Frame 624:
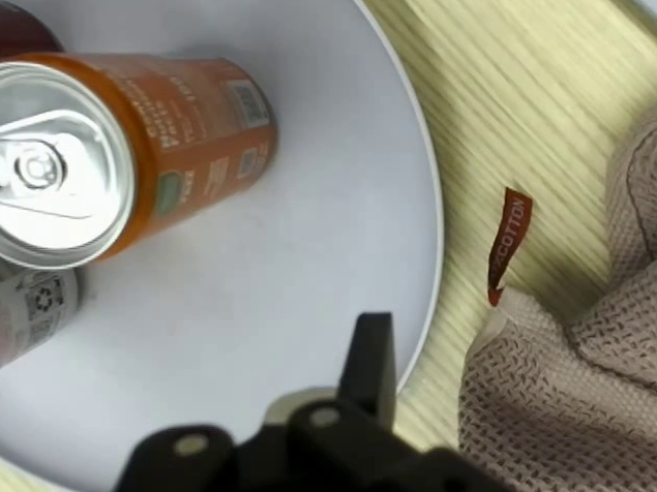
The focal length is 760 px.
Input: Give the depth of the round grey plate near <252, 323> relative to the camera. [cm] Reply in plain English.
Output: Somewhere near 32.5 cm.
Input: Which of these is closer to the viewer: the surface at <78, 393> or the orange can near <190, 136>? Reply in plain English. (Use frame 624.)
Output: Going with the orange can near <190, 136>.
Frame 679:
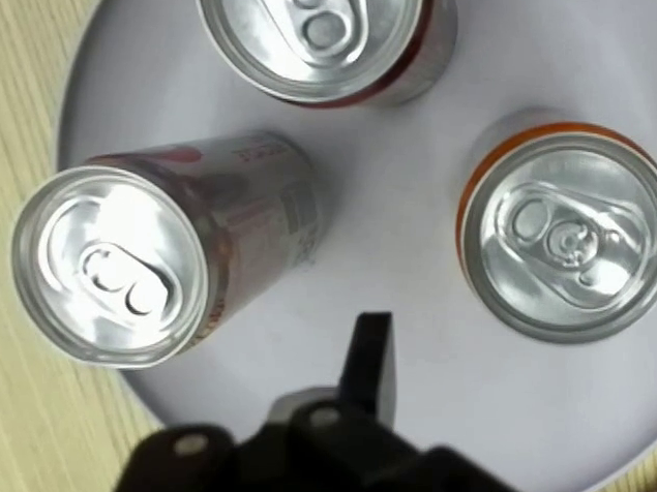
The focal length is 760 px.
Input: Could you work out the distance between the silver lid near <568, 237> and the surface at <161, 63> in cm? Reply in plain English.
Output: Around 18.0 cm.
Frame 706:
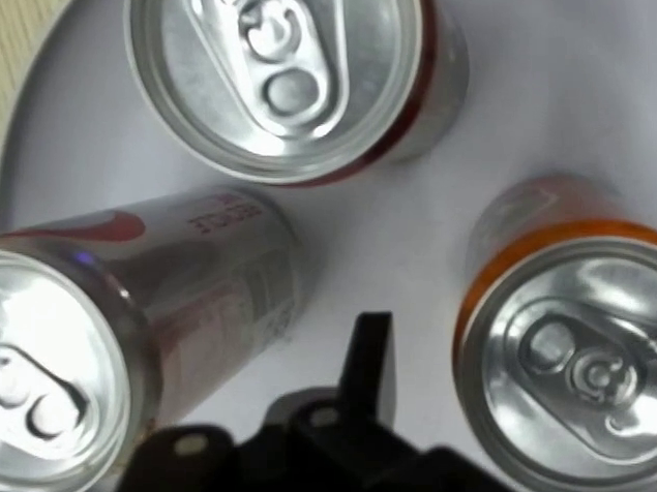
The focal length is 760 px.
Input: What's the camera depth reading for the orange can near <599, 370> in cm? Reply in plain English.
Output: Around 13.6 cm.
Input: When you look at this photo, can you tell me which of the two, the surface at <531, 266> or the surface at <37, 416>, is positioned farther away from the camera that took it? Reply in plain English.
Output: The surface at <37, 416> is further.
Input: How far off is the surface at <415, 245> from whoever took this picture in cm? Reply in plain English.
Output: The camera is 24.5 cm from the surface at <415, 245>.
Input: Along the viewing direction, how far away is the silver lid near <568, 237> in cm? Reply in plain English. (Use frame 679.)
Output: Somewhere near 17.8 cm.
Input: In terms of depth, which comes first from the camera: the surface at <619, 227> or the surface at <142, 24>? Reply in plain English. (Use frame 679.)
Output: That's the surface at <619, 227>.
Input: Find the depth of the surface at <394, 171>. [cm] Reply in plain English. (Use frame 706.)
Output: Roughly 24.2 cm.
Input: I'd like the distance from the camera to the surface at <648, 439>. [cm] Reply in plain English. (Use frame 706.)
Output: About 13.6 cm from the camera.
